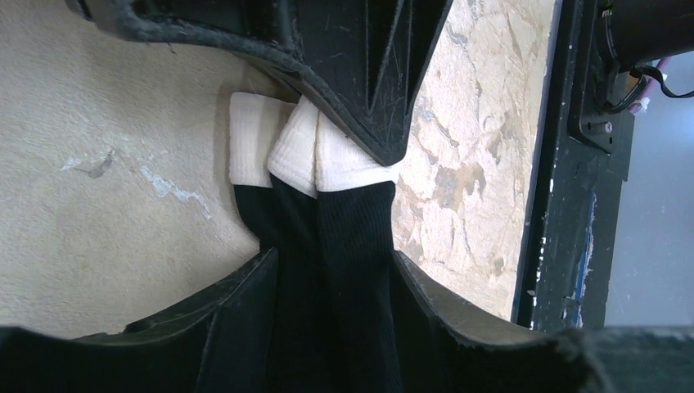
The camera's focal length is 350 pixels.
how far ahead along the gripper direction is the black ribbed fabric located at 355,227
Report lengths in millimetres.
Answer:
Approximately 7 mm.
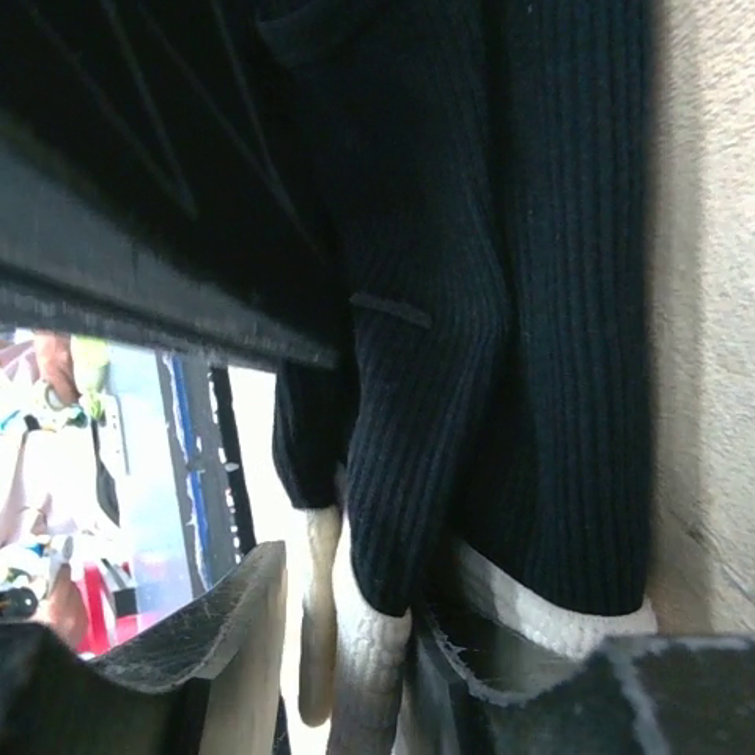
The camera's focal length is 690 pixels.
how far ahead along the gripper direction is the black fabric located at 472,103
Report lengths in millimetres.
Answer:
Approximately 8 mm.
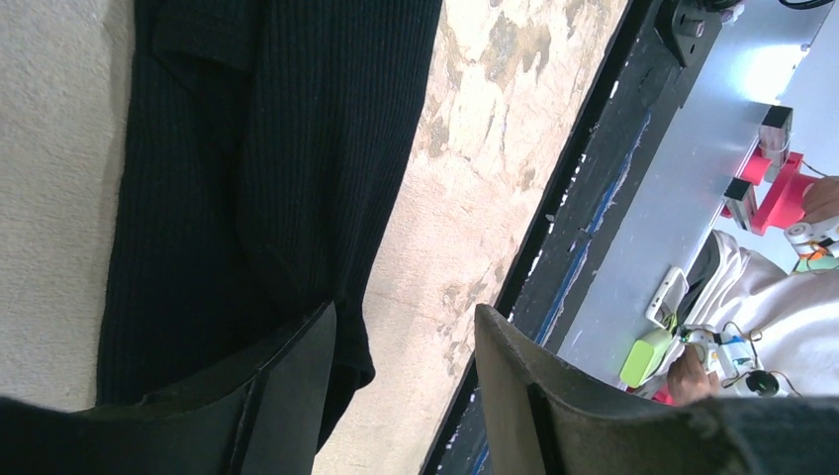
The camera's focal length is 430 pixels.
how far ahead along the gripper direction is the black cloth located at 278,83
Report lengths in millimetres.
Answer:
Approximately 18 mm.
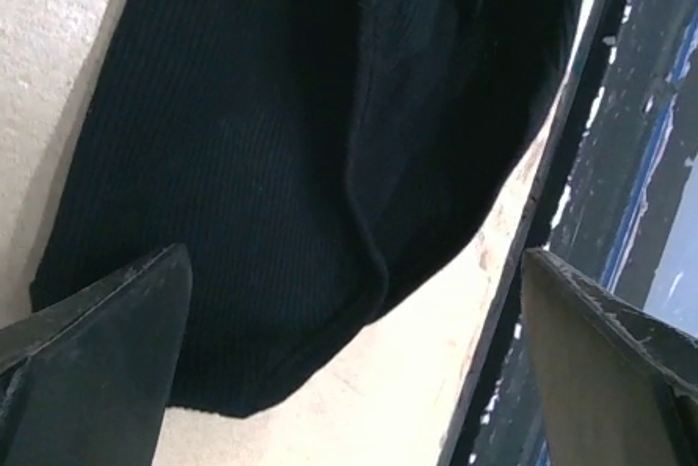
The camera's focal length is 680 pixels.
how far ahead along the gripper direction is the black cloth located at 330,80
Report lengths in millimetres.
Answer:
Approximately 55 mm.
